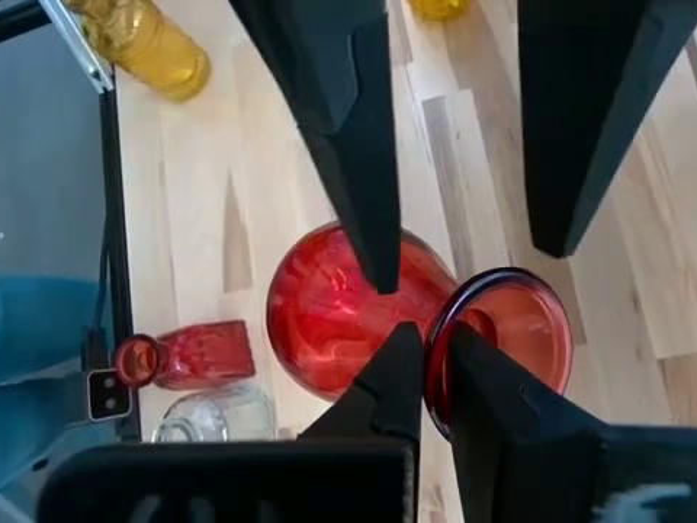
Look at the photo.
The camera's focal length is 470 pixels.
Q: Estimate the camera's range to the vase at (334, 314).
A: roughly 14.3 centimetres
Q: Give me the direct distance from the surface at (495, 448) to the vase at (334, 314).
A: roughly 8.5 centimetres
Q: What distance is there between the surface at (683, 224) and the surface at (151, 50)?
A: roughly 45.8 centimetres
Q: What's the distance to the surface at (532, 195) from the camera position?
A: roughly 11.2 centimetres
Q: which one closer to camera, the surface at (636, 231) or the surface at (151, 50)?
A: the surface at (636, 231)
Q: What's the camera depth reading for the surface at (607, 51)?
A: roughly 8.7 centimetres
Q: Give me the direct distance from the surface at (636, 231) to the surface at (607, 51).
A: roughly 30.8 centimetres
